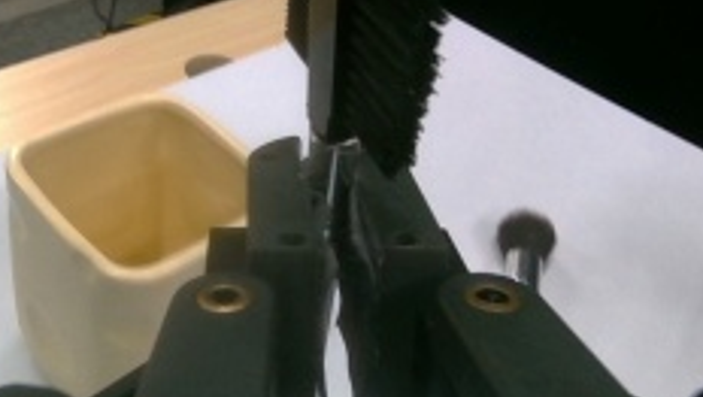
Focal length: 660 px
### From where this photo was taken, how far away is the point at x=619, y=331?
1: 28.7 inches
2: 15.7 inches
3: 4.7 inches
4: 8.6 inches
2

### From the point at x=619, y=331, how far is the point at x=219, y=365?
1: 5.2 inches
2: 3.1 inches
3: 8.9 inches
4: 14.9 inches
4

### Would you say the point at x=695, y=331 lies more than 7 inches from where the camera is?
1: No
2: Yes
2

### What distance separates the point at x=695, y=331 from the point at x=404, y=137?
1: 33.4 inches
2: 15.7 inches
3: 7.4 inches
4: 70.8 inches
2

